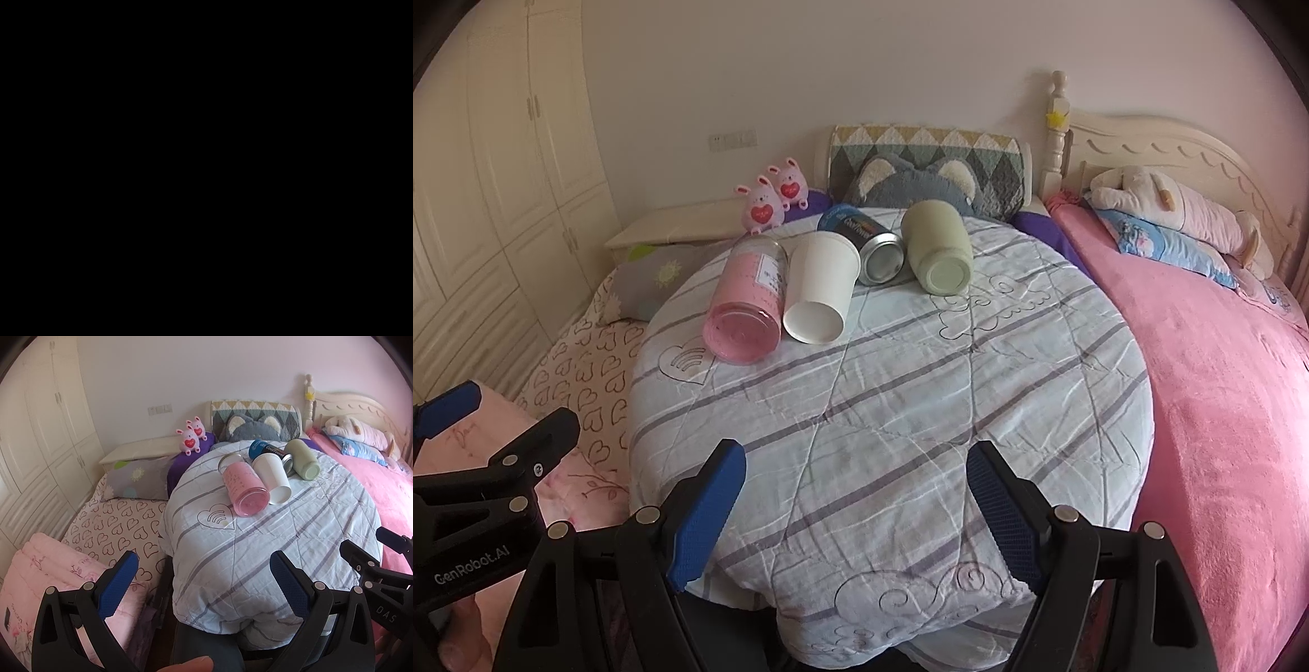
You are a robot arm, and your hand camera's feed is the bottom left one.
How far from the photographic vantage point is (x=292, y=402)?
96.1 centimetres

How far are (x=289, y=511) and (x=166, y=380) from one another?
4.757 feet

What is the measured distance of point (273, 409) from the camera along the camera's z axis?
3.098 ft

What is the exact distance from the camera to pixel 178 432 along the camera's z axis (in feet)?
2.597

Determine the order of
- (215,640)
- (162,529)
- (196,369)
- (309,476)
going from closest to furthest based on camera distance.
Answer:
(215,640)
(309,476)
(162,529)
(196,369)

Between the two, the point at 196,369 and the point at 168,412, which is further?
the point at 168,412

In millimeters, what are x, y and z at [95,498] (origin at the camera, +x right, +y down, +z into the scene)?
(-955, -73, 1182)

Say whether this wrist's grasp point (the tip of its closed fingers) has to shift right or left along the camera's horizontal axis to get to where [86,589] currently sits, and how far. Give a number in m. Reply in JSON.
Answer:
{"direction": "left", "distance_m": 0.061}

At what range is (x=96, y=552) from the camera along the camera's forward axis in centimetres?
78.0

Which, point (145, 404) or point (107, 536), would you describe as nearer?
point (107, 536)

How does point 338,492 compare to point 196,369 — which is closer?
point 338,492

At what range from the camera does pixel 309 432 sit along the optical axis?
100.2cm

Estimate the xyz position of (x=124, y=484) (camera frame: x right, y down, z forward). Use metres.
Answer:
(-0.583, -0.163, 1.078)

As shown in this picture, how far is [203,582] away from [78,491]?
73.30 inches

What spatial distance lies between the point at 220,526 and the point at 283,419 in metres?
1.100

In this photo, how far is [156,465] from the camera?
1058 millimetres

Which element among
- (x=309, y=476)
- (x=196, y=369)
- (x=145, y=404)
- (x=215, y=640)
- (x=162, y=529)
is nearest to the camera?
(x=215, y=640)

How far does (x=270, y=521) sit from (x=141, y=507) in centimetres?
91.6

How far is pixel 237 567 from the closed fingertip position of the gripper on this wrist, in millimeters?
114

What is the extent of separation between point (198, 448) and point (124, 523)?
64.1cm

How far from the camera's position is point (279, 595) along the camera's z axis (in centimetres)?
17.6

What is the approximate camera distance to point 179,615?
28.1 centimetres

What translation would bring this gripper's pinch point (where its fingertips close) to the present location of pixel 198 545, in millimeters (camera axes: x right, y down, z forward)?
(-7, 30, 125)

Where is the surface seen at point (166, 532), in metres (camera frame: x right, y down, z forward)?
(-0.097, 0.070, 0.411)

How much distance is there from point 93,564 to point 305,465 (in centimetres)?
81.8

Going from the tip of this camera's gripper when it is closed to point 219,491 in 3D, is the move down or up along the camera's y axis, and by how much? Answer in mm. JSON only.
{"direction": "up", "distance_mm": 66}

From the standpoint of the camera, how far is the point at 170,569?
0.750m
